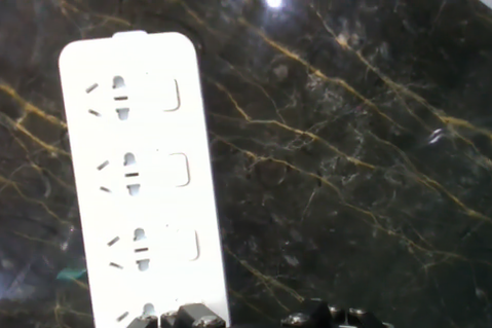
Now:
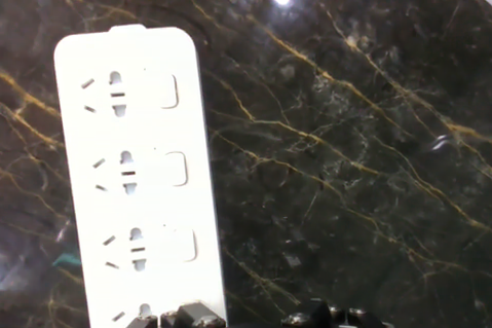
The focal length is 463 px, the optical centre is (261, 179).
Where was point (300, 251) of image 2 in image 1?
[301, 247]
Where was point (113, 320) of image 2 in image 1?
[117, 320]
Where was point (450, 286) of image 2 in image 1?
[451, 276]
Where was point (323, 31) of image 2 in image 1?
[313, 30]
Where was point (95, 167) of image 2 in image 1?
[98, 169]
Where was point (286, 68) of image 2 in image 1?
[279, 68]
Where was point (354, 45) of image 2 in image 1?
[345, 43]
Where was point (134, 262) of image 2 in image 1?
[137, 262]
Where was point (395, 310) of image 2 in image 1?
[398, 302]
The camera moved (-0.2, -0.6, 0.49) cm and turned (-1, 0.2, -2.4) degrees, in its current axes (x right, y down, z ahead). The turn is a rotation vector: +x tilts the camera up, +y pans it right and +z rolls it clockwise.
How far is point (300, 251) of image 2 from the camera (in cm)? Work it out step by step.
Same point in image 1: (301, 247)
Lens distortion: small
Without the rotation = (301, 247) rotated by (1, -0.2, 2.4) degrees = (297, 240)
Disparity in y = 240 - 251 = -11 px
Pixels from centre = 240 - 179 = 61 px
Depth = (focal length * move down - pixels from centre * move ahead) / disparity = (463 * (-0.6) - 61 * 0.49) / (-11) = (-277.8 - 29.89) / (-11) = -307.69 / (-11) = 28.0 cm
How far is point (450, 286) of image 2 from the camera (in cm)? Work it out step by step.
Same point in image 1: (451, 276)
Lens distortion: small
Without the rotation = (451, 276) rotated by (1, -0.2, 2.4) degrees = (444, 275)
Disparity in y = 275 - 286 = -11 px
Pixels from centre = 275 - 179 = 96 px
Depth = (focal length * move down - pixels from centre * move ahead) / disparity = (463 * (-0.6) - 96 * 0.49) / (-11) = (-277.8 - 47.04) / (-11) = -324.84 / (-11) = 29.5 cm
